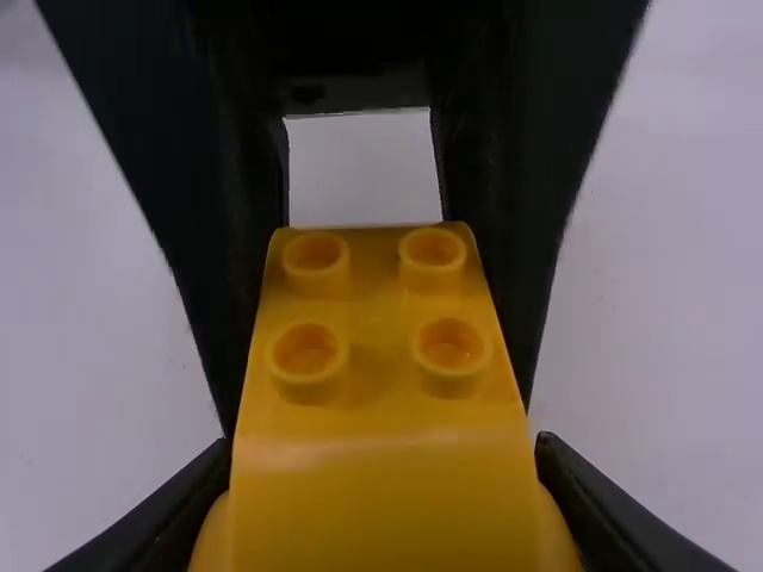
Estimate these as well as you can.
the yellow block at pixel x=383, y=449 vert. offset from the tool axis, wrist cam:
up 3.5 cm
